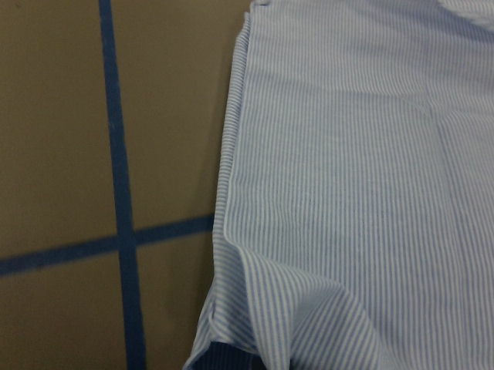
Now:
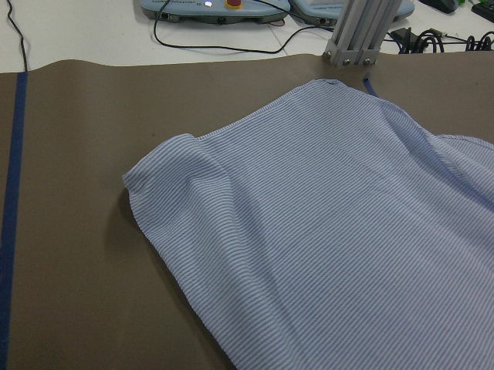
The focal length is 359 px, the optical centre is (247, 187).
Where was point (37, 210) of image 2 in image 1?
out of view
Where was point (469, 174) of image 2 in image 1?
out of view
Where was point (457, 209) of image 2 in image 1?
out of view
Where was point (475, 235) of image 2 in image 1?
out of view
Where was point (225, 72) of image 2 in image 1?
out of view
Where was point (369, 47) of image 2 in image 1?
out of view
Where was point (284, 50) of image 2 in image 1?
out of view
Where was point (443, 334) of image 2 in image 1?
out of view
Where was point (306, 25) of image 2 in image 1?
out of view
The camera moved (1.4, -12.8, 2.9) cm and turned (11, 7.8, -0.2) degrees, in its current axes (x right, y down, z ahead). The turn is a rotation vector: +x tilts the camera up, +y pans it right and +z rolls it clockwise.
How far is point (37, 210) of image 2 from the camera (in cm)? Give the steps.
Match in image 1: out of view, so can't triangulate
Depth by eye ≈ 28.3 cm
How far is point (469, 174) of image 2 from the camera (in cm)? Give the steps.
Match in image 1: out of view, so can't triangulate
Depth by eye ≈ 38.7 cm
